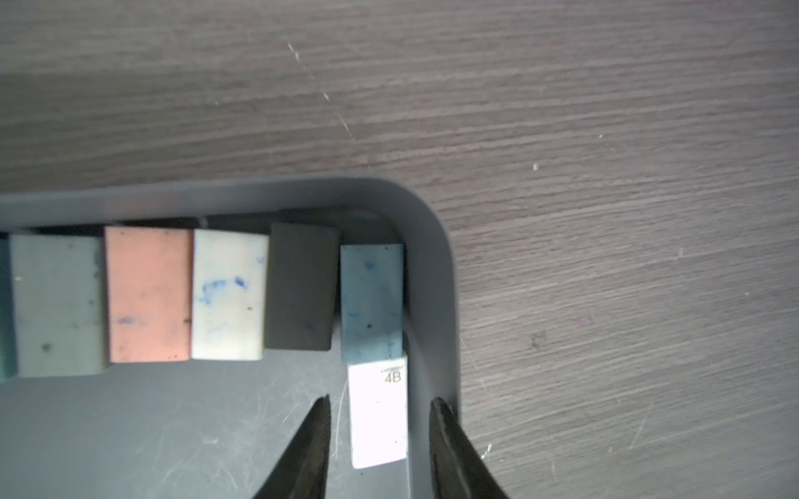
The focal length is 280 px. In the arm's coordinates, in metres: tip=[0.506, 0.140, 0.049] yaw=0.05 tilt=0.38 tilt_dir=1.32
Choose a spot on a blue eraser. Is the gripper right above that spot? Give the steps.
Blue eraser: pixel (371, 297)
Where the gripper would land: (384, 380)
Offset right in the picture ≈ -0.005 m
Offset up in the picture ≈ 0.032 m
Picture right, in the arm's axes = (cos(yaw), sin(yaw)) = (cos(0.05), sin(0.05)) = (0.999, 0.050)
Picture up, in the arm's axes = (-sin(yaw), cos(yaw)) = (-0.050, 0.999)
Move = offset right × picture right + offset up × picture up = -0.005 × (0.999, 0.050) + 0.032 × (-0.050, 0.999) = (-0.007, 0.032) m
New position = tip + move = (0.506, 0.140) + (-0.007, 0.032) = (0.499, 0.172) m
Length of the move = √((-0.007)² + 0.032²) = 0.033 m
Lined up (within 0.02 m)? 0.033 ≥ 0.02, so no
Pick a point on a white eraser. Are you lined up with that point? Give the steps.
White eraser: pixel (378, 415)
Where the gripper would land: (384, 380)
Offset right in the picture ≈ -0.003 m
Offset up in the picture ≈ -0.014 m
Picture right, in the arm's axes = (cos(yaw), sin(yaw)) = (cos(0.05), sin(0.05)) = (0.999, 0.050)
Picture up, in the arm's axes = (-sin(yaw), cos(yaw)) = (-0.050, 0.999)
Move = offset right × picture right + offset up × picture up = -0.003 × (0.999, 0.050) + (-0.014) × (-0.050, 0.999) = (-0.002, -0.014) m
New position = tip + move = (0.506, 0.140) + (-0.002, -0.014) = (0.504, 0.126) m
Length of the move = √((-0.002)² + (-0.014)²) = 0.014 m
Lined up (within 0.02 m)? 0.014 < 0.02, so yes
